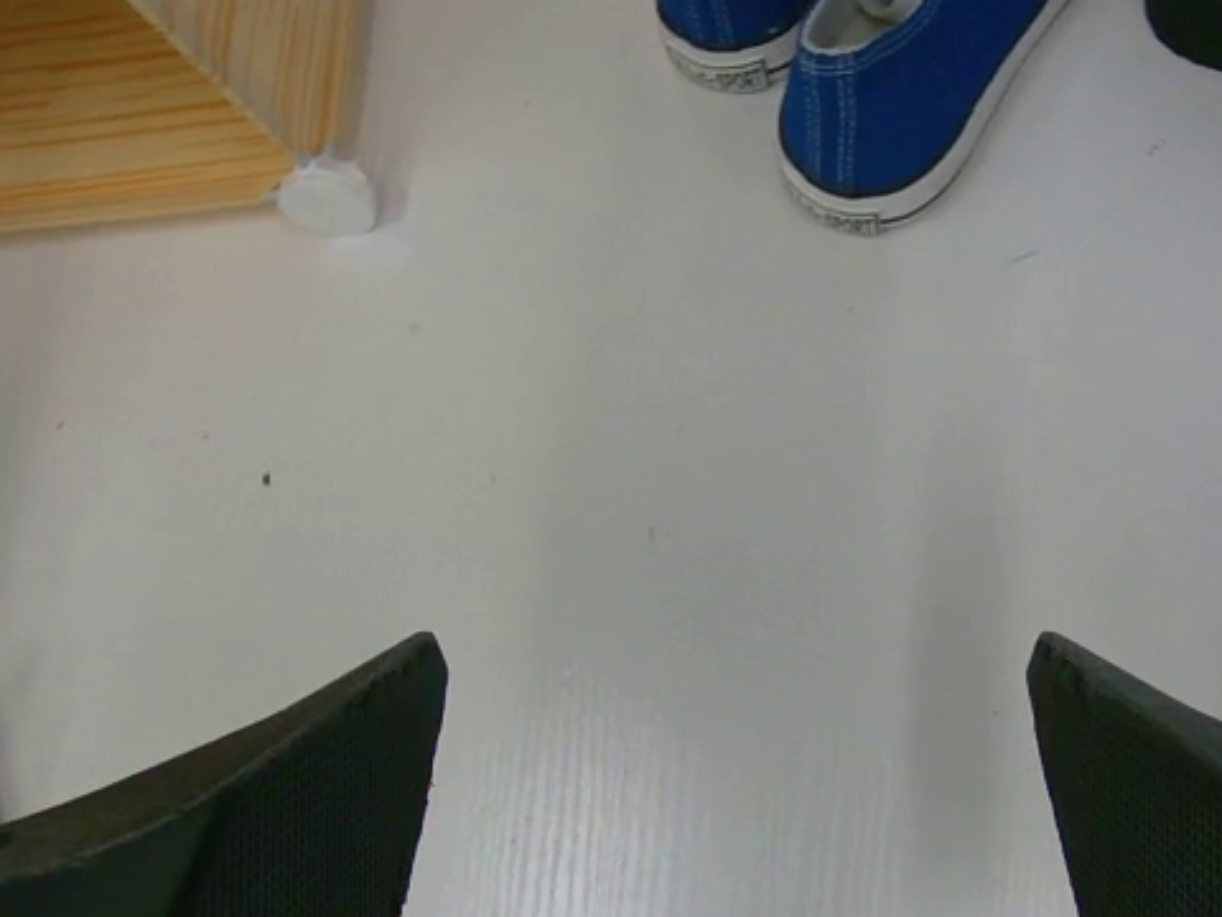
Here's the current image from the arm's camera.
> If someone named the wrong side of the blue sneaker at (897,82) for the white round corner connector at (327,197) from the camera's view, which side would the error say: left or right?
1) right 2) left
1
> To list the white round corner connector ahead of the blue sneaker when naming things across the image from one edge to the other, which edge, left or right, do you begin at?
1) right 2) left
2
